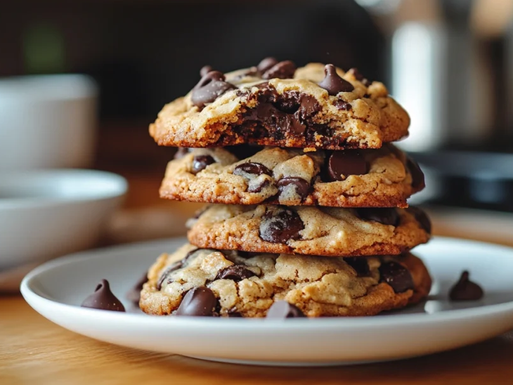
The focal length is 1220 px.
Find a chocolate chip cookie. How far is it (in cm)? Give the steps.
Location: (280, 283)
Endpoints: (144, 285), (430, 283)
Size in the image = sqrt((430 - 144)**2 + (285 - 283)**2) = 286 px
True size ~ 9.2 cm
Depth = focal length * true size / size in the image = 1220 * 9.2 / 286 = 39.2 cm
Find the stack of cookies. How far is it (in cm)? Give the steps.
Location: (290, 198)
Endpoints: (149, 132), (422, 243)
Size in the image = sqrt((422 - 149)**2 + (243 - 132)**2) = 295 px
True size ~ 9.4 cm
Depth = focal length * true size / size in the image = 1220 * 9.4 / 295 = 38.9 cm
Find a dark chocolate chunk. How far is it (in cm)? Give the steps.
Location: (103, 299)
Endpoints: (89, 296), (123, 306)
Size in the image = sqrt((123 - 89)**2 + (306 - 296)**2) = 35 px
True size ~ 1.2 cm
Depth = focal length * true size / size in the image = 1220 * 1.2 / 35 = 41.8 cm
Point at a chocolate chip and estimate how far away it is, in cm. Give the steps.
Location: (210, 88)
Endpoints: (191, 103), (225, 77)
Size in the image = sqrt((225 - 191)**2 + (103 - 77)**2) = 43 px
True size ~ 1.4 cm
Depth = focal length * true size / size in the image = 1220 * 1.4 / 43 = 39.7 cm
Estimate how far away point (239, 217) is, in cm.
39.6
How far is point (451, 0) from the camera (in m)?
0.828
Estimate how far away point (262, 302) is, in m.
0.382
